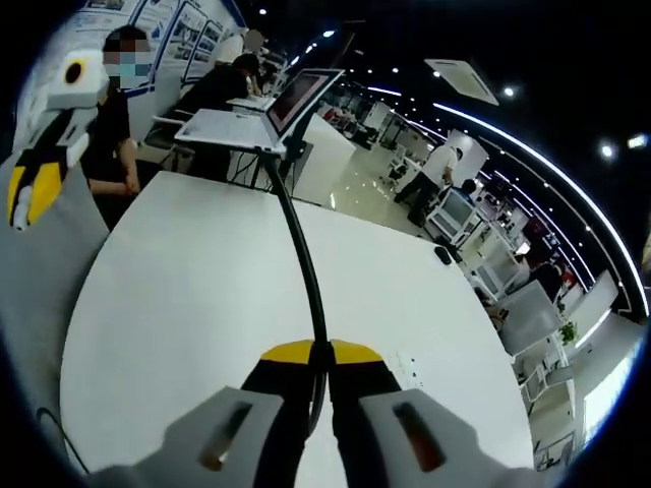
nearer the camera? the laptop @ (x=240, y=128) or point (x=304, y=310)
Point (x=304, y=310).
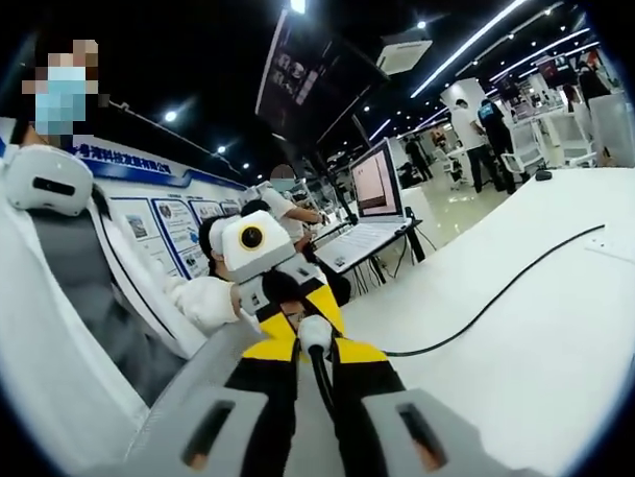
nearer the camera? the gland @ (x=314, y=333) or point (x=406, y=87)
The gland @ (x=314, y=333).
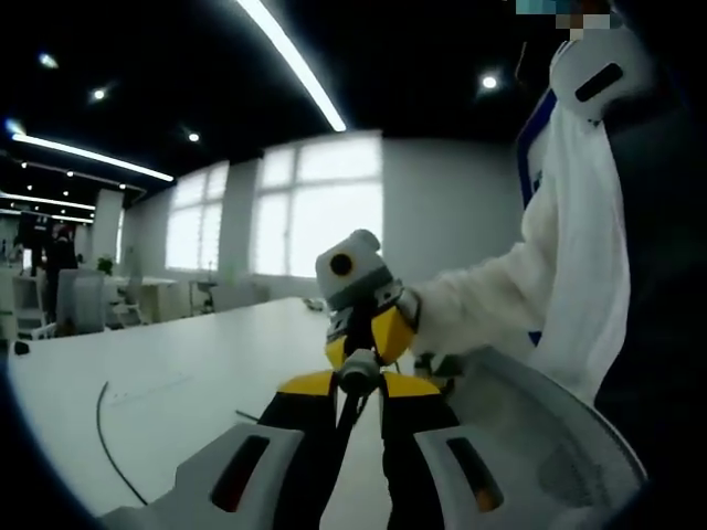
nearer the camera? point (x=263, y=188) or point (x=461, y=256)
Point (x=461, y=256).
